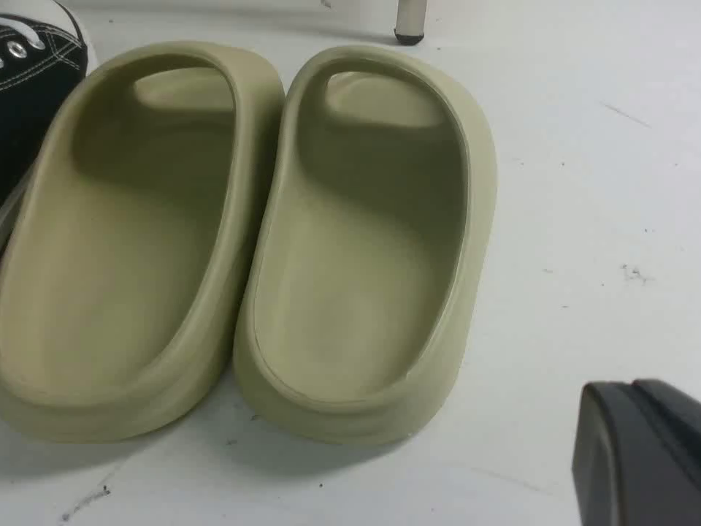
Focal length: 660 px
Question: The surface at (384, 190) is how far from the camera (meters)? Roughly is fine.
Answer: 0.31

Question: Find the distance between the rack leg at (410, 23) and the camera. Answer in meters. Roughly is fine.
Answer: 0.50

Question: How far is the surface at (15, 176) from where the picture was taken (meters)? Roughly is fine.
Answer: 0.30

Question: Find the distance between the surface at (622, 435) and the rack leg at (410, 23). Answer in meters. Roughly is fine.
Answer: 0.46

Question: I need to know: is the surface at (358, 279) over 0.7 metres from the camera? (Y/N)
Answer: N.

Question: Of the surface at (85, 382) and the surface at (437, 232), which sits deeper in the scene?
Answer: surface at (437, 232)

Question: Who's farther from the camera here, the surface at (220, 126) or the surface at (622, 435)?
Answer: surface at (220, 126)

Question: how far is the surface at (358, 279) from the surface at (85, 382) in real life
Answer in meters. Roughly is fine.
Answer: 0.11

